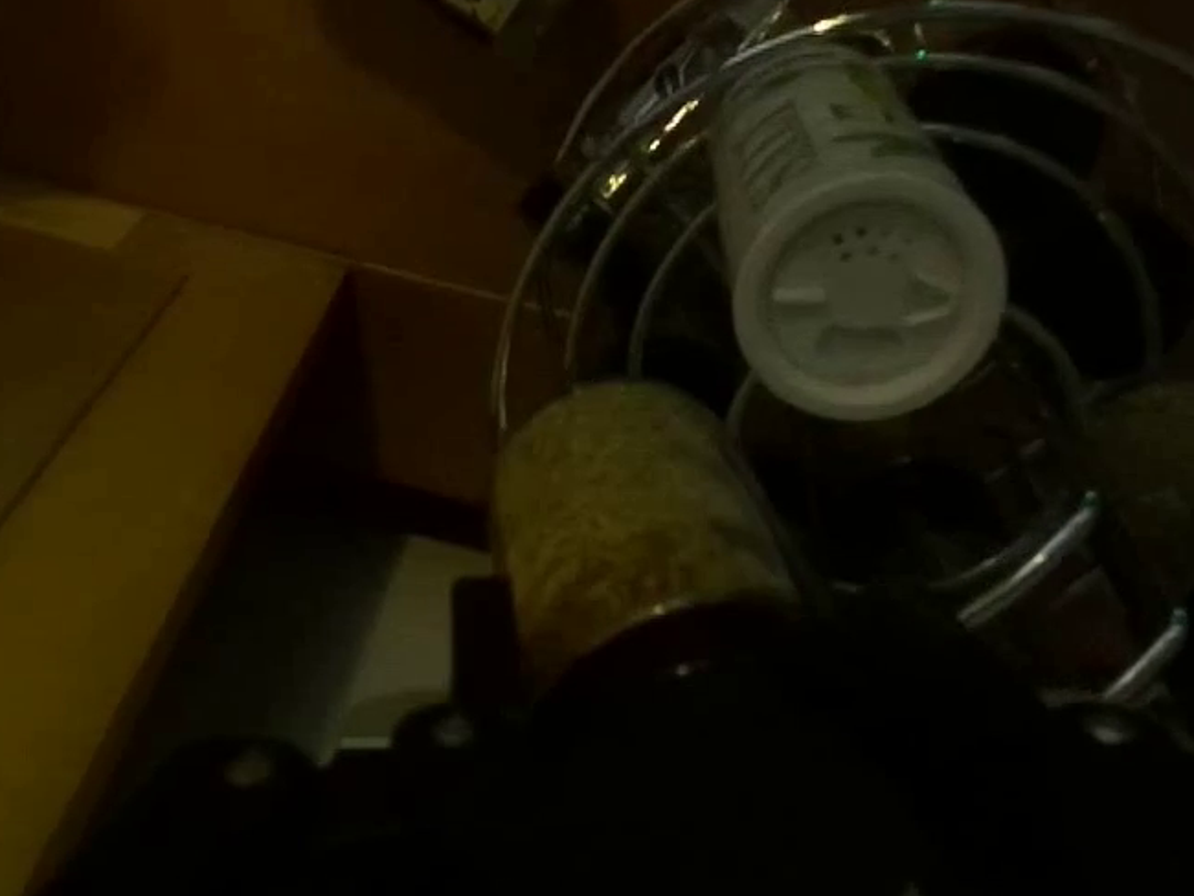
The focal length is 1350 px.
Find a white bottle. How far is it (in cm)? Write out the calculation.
Location: (864, 256)
Opposite edges: (733, 311), (941, 163)
Apparent size = √((941 − 733)² + (311 − 163)²) = 255 px
Physical size ≈ 3.8 cm
Depth = focal length × physical size ÷ apparent size = 1350 × 3.8 ÷ 255 = 20.1 cm
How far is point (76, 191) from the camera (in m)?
0.47
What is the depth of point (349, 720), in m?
0.44
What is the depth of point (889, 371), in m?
0.22
